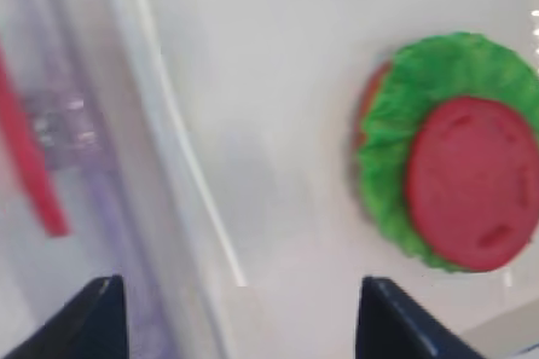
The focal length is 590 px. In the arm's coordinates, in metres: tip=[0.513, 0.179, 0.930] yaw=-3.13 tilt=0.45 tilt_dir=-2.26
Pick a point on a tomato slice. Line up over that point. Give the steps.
Tomato slice: pixel (475, 174)
Where the gripper would land: (139, 213)
Gap right in the picture ≈ 0.157 m
Gap up in the picture ≈ 0.015 m
Picture right, in the arm's axes = (cos(yaw), sin(yaw)) = (cos(-3.13), sin(-3.13)) = (-1.000, -0.012)
Picture up, in the arm's axes = (-sin(yaw), cos(yaw)) = (0.012, -1.000)
Move = gap right · picture right + gap up · picture up = 0.157 · (-1.000, -0.012) + 0.015 · (0.012, -1.000) = (-0.157, -0.017) m
Target = tip + move = (0.513, 0.179) + (-0.157, -0.017) = (0.356, 0.162) m
Distance to move = √((-0.157)² + (-0.017)²) = 0.158 m
Already lined up (within 0.02 m)? 0.158 ≥ 0.02, so no
